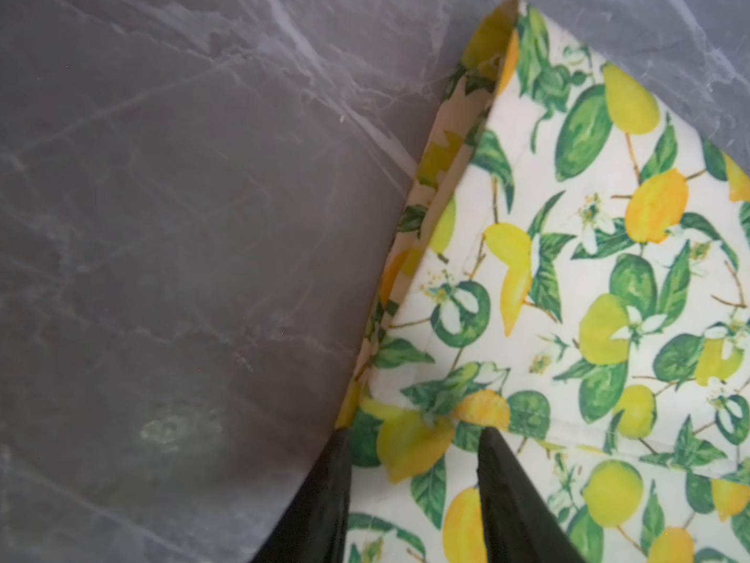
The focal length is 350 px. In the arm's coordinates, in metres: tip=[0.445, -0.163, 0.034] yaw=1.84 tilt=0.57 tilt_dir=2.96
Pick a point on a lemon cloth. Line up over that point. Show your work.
Lemon cloth: at (614, 308)
Going straight down, the gripper lands at: (412, 447)
Error right in the image ≈ 0.065 m
Error up in the image ≈ 0.033 m
Image right, in the arm's axes = (cos(yaw), sin(yaw)) = (cos(1.84), sin(1.84)) = (-0.266, 0.964)
Image up, in the arm's axes = (-sin(yaw), cos(yaw)) = (-0.964, -0.266)
Move = error right × image right + error up × image up = 0.065 × (-0.266, 0.964) + 0.033 × (-0.964, -0.266) = (-0.049, 0.054) m
Goal = tip + move = (0.445, -0.163) + (-0.049, 0.054) = (0.396, -0.109) m
Length of the move = √((-0.049)² + 0.054²) = 0.073 m
Lined up before moving (within 0.02 m)? 0.073 ≥ 0.02, so no
